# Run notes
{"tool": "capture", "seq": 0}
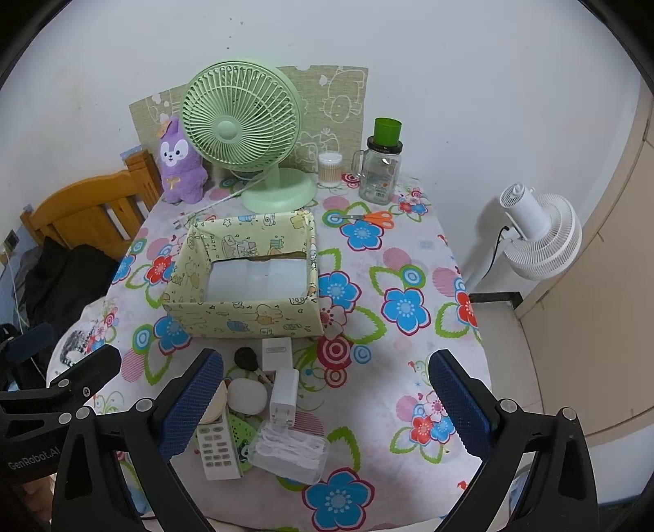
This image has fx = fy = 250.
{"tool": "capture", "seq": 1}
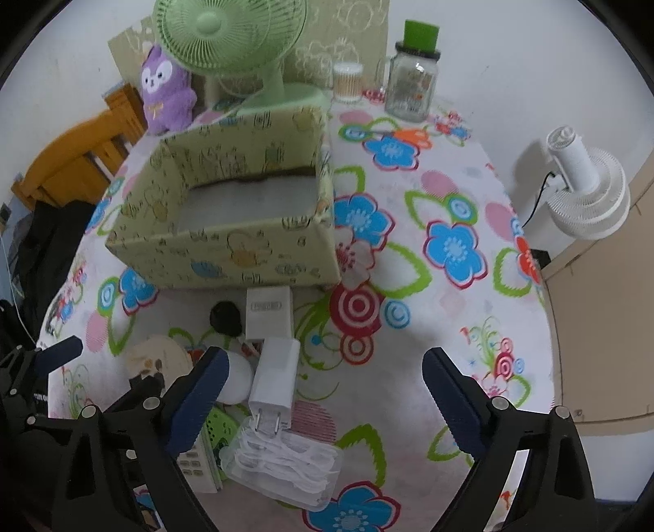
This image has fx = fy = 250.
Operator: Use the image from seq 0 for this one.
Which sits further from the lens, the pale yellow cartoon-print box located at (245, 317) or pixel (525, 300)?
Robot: pixel (525, 300)
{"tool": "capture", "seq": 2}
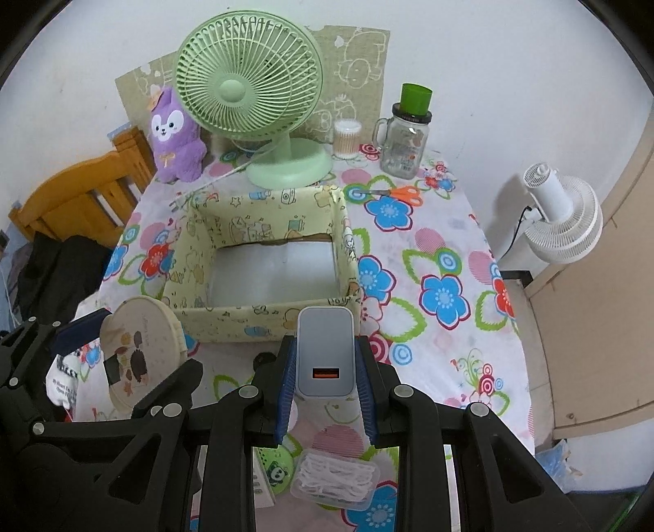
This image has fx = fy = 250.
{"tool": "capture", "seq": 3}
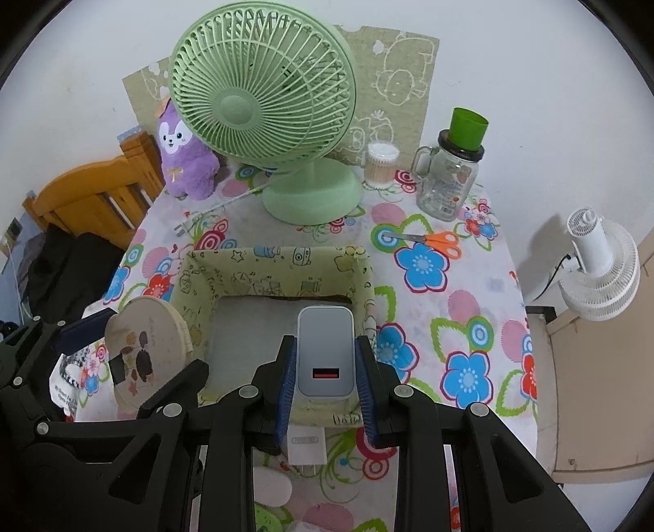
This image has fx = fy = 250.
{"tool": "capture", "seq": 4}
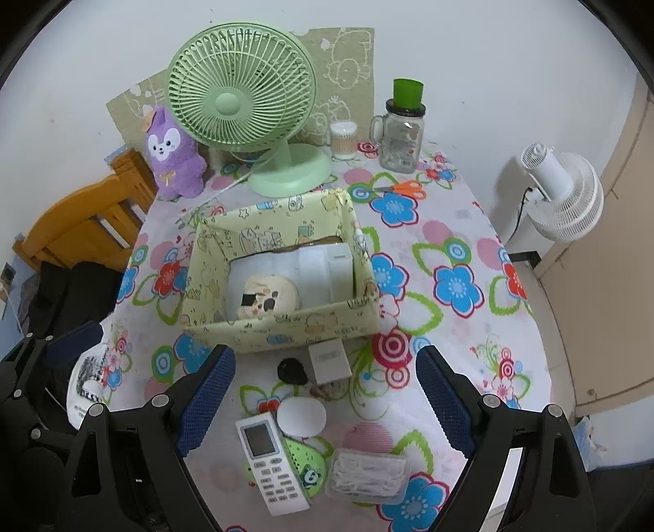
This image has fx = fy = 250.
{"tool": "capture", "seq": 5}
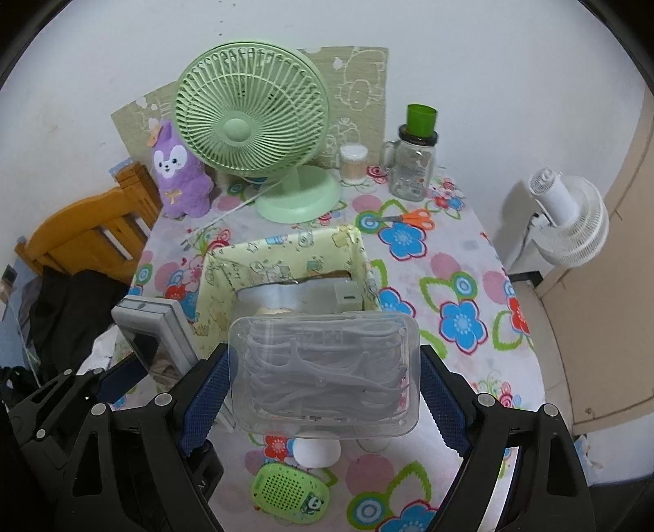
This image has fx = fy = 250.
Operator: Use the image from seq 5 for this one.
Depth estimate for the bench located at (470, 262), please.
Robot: 37.6 cm
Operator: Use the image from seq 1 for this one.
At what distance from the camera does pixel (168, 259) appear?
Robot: 17.3 cm
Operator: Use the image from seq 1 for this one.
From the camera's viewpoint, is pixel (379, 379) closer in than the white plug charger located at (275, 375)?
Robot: no
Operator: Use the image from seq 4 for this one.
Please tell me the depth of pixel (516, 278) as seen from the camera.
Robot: 32.0 cm
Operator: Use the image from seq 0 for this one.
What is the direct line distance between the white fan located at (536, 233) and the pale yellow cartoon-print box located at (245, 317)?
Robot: 74.0 cm
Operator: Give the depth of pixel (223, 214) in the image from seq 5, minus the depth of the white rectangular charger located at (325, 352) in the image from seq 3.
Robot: 36.7 cm
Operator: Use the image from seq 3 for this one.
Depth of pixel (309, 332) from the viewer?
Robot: 12.1 cm
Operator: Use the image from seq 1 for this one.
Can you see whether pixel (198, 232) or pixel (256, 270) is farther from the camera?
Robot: pixel (256, 270)
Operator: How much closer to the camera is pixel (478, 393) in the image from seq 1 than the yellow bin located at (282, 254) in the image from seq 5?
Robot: 24.1 cm
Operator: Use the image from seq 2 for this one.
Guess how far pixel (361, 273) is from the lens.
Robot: 34.6 cm
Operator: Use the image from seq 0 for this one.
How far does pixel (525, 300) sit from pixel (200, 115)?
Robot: 156.9 cm
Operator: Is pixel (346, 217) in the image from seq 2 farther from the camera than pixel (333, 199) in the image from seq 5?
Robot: no
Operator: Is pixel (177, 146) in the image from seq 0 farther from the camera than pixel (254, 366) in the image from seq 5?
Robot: yes
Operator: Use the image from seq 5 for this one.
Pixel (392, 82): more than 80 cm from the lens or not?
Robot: no
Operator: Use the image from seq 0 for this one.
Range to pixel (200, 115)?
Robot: 29.5 cm
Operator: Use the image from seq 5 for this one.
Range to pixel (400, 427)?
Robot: 9.8 cm
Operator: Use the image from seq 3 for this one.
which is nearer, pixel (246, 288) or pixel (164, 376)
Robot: pixel (164, 376)
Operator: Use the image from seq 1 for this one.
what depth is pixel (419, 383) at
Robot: 19.9 cm
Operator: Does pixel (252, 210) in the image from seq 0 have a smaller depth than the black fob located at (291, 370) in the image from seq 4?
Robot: no
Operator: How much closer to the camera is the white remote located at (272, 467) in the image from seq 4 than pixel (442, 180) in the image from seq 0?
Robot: 42.2 cm
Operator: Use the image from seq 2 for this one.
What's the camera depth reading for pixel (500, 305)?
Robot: 31.6 cm
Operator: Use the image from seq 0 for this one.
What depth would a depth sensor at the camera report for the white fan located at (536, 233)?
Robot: 51.1 cm
